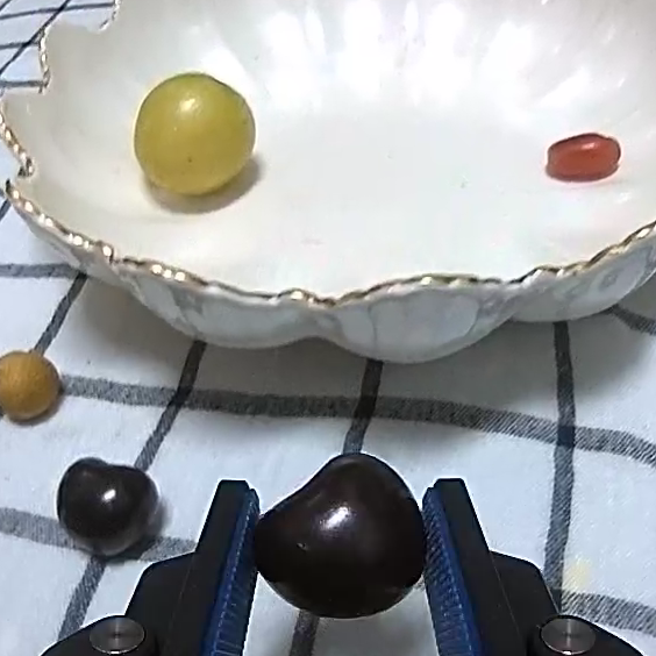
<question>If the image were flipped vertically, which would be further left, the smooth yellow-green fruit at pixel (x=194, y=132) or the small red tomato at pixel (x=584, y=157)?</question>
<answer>the smooth yellow-green fruit</answer>
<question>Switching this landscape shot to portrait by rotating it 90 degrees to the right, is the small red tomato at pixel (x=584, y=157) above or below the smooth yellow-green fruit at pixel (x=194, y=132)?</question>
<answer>below</answer>
